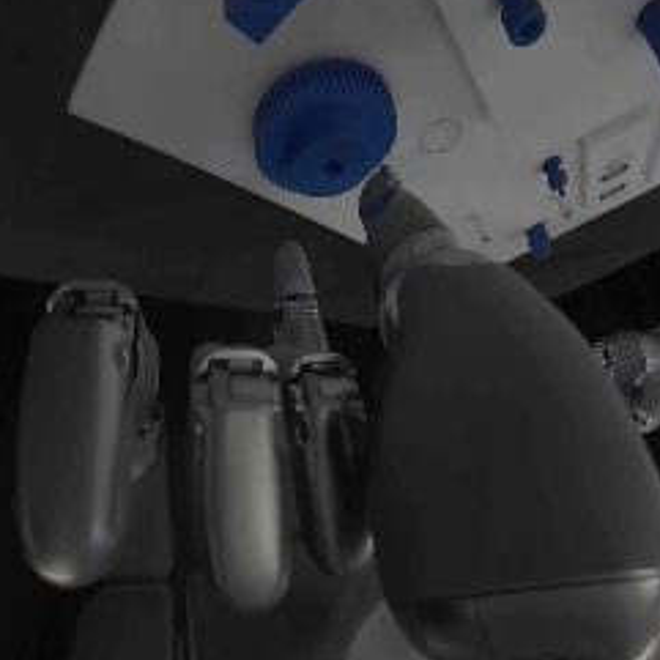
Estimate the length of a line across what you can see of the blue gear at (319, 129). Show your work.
Real size: about 5.5 cm
Edge pixels: (271, 179), (377, 72)
Size in the image = sqrt((377 - 271)^2 + (179 - 72)^2) = 151 px
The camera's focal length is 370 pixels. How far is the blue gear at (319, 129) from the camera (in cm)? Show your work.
Distance from the camera = focal length * real size / size in the image = 370 * 5.5 / 151 = 13.5 cm
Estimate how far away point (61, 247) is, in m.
0.160
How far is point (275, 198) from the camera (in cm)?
18.7
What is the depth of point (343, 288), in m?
0.339
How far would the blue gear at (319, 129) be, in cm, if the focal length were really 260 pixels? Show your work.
Distance from the camera = focal length * real size / size in the image = 260 * 5.5 / 151 = 9.5 cm
